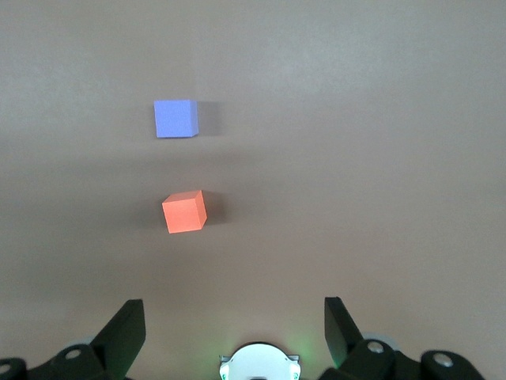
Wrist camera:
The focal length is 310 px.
**Question:** Suppose you trimmed away the right half of the picture. Would most of the blue block at 176,119 remain?
**Answer:** Yes.

**Question:** Would turning the camera left reduce the error in centring the blue block at 176,119?
**Answer:** Yes.

